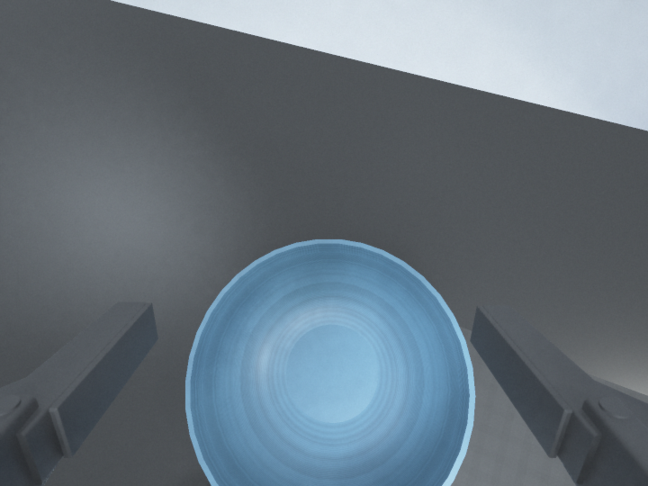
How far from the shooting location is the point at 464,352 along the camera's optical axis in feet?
0.634

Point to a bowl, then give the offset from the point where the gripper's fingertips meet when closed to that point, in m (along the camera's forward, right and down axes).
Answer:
[329,373], offset (0.141, 0.007, 0.070)

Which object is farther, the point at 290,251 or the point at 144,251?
the point at 144,251

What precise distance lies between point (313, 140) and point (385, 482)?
26.6 cm

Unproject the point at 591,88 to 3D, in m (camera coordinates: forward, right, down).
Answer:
(1.094, 0.854, -0.492)

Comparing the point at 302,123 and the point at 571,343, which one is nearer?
the point at 571,343

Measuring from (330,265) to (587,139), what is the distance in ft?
0.805

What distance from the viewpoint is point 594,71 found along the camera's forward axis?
1.113 meters

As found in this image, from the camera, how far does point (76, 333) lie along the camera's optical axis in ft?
0.925

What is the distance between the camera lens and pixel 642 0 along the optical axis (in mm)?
1182

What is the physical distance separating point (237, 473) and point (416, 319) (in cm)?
14.4

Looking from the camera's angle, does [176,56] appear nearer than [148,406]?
No

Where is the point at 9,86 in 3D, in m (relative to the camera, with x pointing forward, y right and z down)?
(0.380, -0.349, -0.173)

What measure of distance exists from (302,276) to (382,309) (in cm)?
6.2

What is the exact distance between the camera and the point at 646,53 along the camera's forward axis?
111.4 centimetres

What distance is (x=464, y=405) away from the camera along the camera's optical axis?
189 millimetres

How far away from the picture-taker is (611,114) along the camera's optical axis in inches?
41.65

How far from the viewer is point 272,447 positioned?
0.734ft
